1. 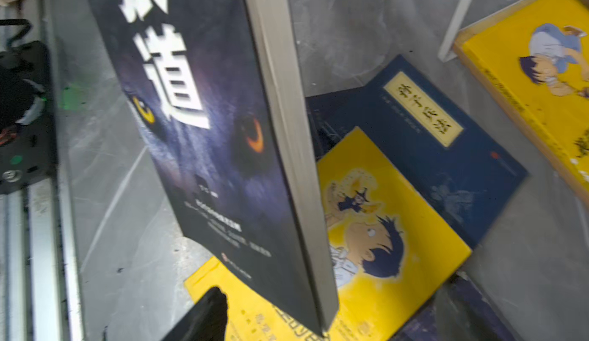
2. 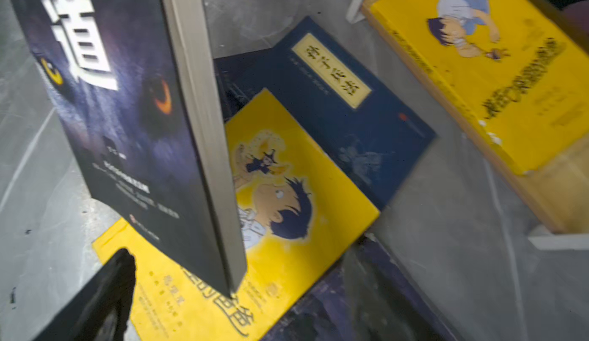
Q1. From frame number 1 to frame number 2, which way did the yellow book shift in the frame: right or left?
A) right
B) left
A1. B

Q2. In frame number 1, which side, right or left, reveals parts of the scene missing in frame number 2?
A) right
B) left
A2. B

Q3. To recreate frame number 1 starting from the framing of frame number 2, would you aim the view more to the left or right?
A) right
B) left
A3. B

